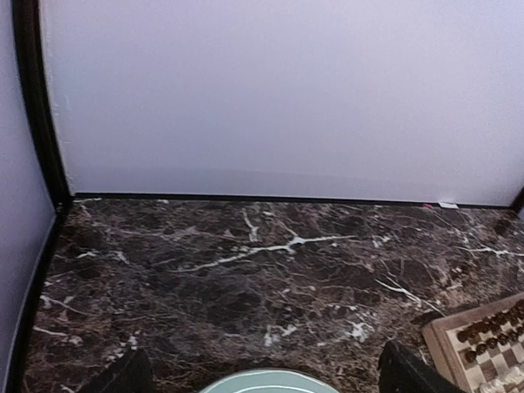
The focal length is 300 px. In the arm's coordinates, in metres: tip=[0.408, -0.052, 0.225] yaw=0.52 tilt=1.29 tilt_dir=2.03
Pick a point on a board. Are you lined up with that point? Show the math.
Board: at (496, 359)
Where the gripper would land if lowered straight down: below the image
Error right in the image: about 0.370 m
Error up in the image: about 0.047 m
Image right, in the arm's axes = (cos(yaw), sin(yaw)) = (cos(0.52), sin(0.52)) = (0.868, 0.497)
Image up, in the arm's axes = (-sin(yaw), cos(yaw)) = (-0.497, 0.868)
Move = error right * image right + error up * image up = 0.370 * (0.868, 0.497) + 0.047 * (-0.497, 0.868) = (0.298, 0.225) m
Goal = tip + move = (0.408, -0.052) + (0.298, 0.225) = (0.706, 0.173) m
Distance to move = sqrt(0.298^2 + 0.225^2) = 0.373 m
Lined up (within 0.02 m)? 0.373 >= 0.02, so no
